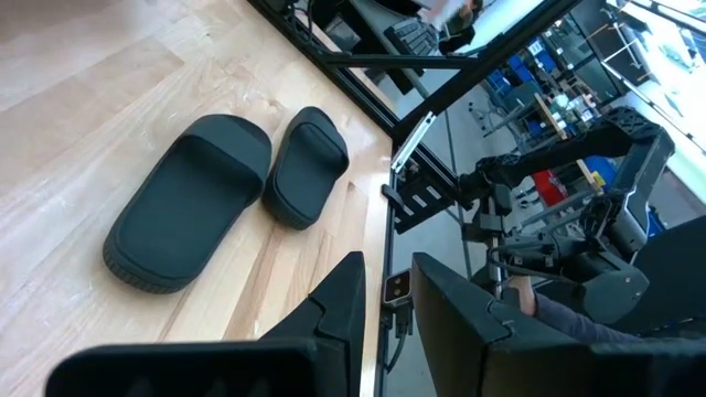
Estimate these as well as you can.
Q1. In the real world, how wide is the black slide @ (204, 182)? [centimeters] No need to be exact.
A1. 8

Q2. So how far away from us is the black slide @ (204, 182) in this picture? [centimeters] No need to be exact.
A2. 34

